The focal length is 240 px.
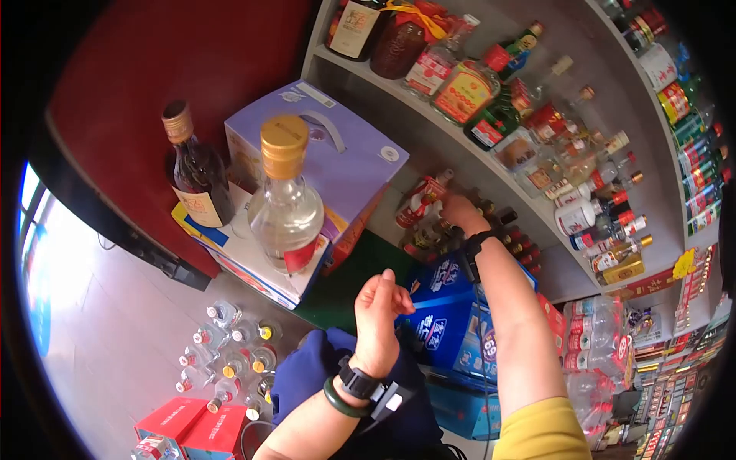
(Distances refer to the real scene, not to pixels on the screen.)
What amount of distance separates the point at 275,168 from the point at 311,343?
30.7 centimetres

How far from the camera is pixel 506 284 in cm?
28.9

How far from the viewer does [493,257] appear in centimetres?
32.7

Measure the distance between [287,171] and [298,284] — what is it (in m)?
0.227

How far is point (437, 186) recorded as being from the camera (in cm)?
72.9

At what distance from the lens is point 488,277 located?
13.07 inches

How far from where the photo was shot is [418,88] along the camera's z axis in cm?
33.0

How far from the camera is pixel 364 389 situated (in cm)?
24.5

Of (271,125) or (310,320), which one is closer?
(271,125)

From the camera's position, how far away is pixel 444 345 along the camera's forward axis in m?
0.414

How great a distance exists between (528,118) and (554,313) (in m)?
0.522

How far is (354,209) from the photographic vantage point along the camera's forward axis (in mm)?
309

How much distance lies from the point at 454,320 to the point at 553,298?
589mm

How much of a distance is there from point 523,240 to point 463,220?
0.516 metres

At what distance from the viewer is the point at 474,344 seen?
0.412 m

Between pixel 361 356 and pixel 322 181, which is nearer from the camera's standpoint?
pixel 361 356

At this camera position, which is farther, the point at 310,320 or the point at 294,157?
the point at 310,320

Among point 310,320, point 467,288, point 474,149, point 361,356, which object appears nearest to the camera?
point 361,356

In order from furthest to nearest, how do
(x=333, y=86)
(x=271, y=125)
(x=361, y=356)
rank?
1. (x=333, y=86)
2. (x=361, y=356)
3. (x=271, y=125)

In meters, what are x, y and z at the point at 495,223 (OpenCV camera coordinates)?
(0.405, -0.052, 0.748)

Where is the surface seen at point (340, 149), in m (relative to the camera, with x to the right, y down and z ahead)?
(-0.057, -0.132, 0.328)

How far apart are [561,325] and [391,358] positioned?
584mm

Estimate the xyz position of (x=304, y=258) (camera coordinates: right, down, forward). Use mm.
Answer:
(-90, 24, 274)
